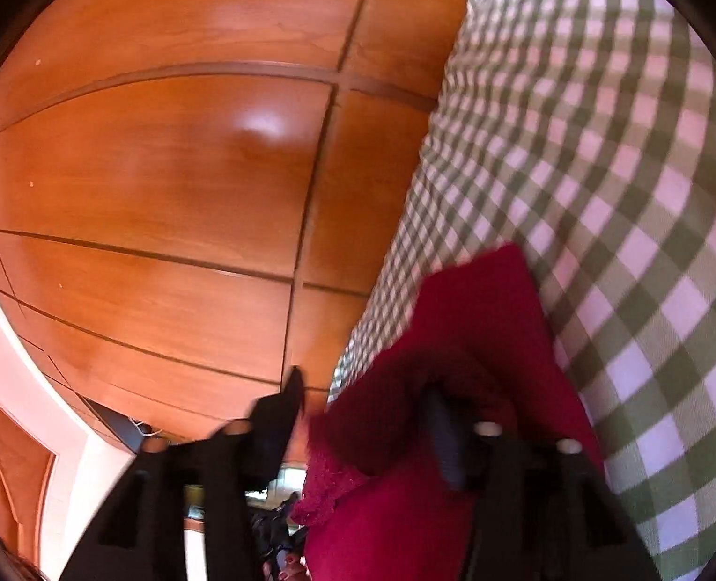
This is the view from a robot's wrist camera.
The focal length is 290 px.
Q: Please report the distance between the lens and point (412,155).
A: approx. 39.4 cm
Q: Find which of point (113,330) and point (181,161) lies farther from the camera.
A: point (113,330)
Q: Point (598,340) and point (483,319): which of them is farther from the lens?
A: point (483,319)
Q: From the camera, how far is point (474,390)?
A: approx. 9.6 cm
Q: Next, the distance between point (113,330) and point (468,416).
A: approx. 100.4 cm
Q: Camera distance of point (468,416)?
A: approx. 8.4 cm
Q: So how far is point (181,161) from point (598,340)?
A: approx. 55.4 cm
